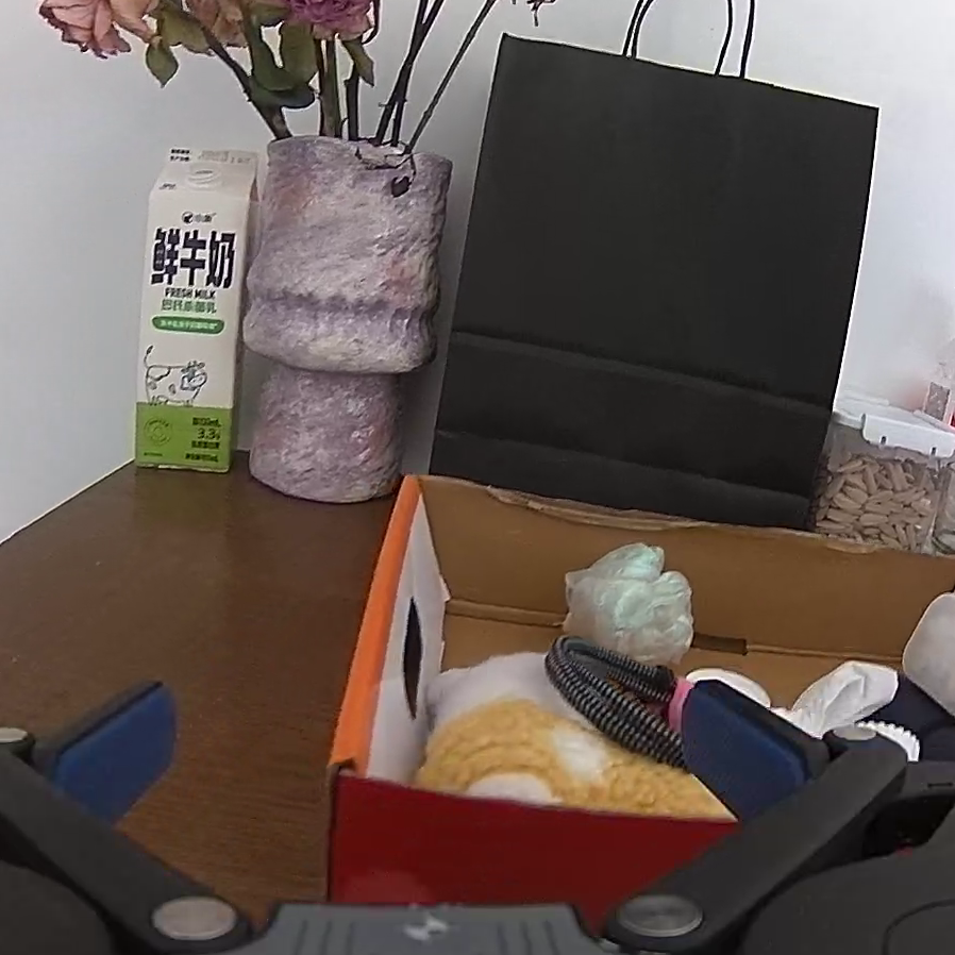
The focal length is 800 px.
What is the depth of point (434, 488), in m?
0.390
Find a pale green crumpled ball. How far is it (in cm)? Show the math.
Location: (634, 593)
Edges: (565, 593), (692, 609)
Size in pixels = sqrt((692 - 565)**2 + (609 - 593)**2) = 128 px
Physical size ~ 6.0 cm
Depth = focal length * physical size / size in pixels = 800 * 6.0 / 128 = 37.5 cm
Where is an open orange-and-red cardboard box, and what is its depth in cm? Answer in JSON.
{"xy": [395, 567], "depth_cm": 29.1}
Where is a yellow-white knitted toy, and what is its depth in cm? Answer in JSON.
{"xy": [543, 748], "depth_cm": 21.3}
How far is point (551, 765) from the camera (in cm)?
20.7
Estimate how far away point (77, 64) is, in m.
0.578
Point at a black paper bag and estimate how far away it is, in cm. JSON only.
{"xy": [650, 290], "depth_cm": 47.7}
